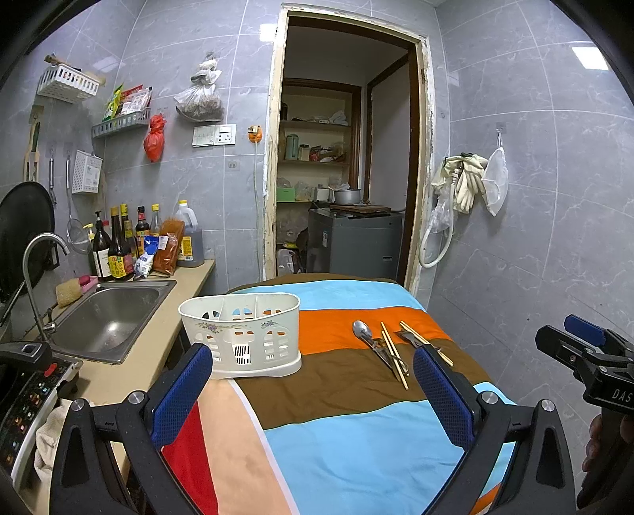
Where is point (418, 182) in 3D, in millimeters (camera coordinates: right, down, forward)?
(507, -455, 1038)

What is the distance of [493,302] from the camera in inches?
30.32

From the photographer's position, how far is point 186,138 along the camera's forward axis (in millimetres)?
739

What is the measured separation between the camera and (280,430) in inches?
10.68

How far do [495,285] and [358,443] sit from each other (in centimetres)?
85.2

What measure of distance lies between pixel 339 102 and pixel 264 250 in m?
1.91

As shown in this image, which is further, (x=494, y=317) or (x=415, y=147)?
(x=415, y=147)

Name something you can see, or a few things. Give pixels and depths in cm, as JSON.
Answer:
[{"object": "spoon", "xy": [361, 329], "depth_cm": 50.0}, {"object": "doorway", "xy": [345, 178], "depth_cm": 218.4}, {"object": "white utensil caddy", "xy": [242, 335], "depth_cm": 32.7}, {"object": "steel sink", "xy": [107, 317], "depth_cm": 61.5}]

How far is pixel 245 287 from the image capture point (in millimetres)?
689

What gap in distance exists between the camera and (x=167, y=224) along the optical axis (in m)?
0.78

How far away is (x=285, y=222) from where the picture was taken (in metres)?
2.22

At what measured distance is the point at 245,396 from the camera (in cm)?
32.7

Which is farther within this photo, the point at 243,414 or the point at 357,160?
the point at 357,160

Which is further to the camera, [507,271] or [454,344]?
[507,271]

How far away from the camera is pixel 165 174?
2.535 feet

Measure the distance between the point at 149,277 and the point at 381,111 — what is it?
6.387 feet

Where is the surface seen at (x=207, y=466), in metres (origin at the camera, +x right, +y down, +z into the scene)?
(-0.124, 0.225, 0.202)

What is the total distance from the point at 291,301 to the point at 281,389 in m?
0.14
